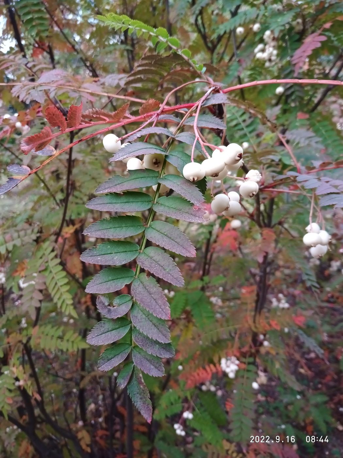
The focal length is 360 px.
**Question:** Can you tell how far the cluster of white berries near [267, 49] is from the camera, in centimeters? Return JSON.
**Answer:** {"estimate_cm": 41.3}

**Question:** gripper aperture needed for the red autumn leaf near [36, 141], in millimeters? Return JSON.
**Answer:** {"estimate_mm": 7}

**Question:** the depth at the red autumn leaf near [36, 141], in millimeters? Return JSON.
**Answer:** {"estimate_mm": 167}

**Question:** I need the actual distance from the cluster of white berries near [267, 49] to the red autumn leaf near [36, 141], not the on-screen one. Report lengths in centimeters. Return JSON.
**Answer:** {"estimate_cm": 34.2}

